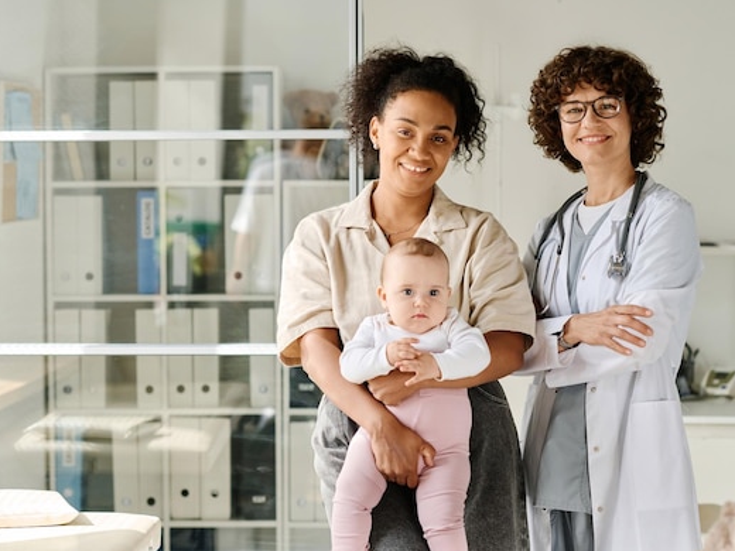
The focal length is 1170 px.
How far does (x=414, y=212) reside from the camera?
226cm

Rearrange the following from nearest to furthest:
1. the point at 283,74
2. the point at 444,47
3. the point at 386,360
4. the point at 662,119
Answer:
the point at 386,360, the point at 662,119, the point at 283,74, the point at 444,47

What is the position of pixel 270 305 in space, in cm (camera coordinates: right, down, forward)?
(-30, 9, 357)

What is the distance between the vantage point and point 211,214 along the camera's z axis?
3.59m

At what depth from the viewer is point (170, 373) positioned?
141 inches

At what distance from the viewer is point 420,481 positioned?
2.05 meters

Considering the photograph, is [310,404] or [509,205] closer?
[310,404]

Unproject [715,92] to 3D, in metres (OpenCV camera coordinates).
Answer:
(1.26, -0.66, 4.24)

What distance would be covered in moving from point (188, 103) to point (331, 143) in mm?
453

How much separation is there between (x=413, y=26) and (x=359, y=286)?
2.26 metres

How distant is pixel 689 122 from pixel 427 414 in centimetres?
257

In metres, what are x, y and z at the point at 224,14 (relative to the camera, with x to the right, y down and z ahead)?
(-0.44, -0.79, 3.54)

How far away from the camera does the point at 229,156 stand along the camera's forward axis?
140 inches

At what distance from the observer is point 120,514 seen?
3.07 metres

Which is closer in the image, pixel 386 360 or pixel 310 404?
pixel 386 360

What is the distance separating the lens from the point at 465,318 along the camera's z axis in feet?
7.20

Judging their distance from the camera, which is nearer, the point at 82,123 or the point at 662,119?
the point at 662,119

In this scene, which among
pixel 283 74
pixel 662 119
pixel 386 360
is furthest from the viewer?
pixel 283 74

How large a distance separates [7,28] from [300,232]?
172cm

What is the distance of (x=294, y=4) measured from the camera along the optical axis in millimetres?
3519

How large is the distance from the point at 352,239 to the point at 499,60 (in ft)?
7.19

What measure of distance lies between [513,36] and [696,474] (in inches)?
65.7

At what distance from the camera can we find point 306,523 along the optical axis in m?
3.62
